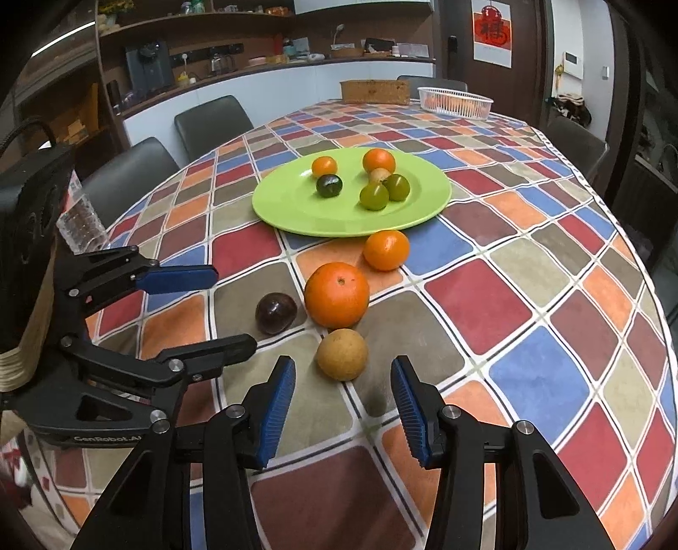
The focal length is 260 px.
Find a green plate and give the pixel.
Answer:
[296, 211]

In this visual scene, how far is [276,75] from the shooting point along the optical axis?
3.809 ft

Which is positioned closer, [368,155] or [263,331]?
[263,331]

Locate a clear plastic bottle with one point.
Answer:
(80, 224)

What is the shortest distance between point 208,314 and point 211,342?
8.0cm

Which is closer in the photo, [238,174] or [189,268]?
[189,268]

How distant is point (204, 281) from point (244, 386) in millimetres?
77

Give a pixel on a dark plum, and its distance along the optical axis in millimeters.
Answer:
(276, 313), 157 millimeters

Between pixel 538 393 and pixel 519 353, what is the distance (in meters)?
0.031

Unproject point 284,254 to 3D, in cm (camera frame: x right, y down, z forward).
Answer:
(-5.1, -3.2, 22.2)

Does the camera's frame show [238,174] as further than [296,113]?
No

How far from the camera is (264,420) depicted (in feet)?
0.254

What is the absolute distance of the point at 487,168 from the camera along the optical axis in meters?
0.330

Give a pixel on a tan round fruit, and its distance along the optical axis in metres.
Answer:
[342,354], 0.130 metres

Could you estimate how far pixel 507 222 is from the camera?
0.233 m

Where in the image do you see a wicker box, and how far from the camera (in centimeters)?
(375, 92), 74.2 centimeters

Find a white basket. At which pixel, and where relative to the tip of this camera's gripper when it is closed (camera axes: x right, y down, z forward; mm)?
(456,101), offset (339, -609, 447)

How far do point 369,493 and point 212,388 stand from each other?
112 millimetres

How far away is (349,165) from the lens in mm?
322

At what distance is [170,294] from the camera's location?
0.203 m

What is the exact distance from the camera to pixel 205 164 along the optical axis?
46.2cm

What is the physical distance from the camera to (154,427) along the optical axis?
6.1cm

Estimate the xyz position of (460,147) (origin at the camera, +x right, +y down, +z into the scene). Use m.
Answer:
(0.218, -0.266, 0.396)
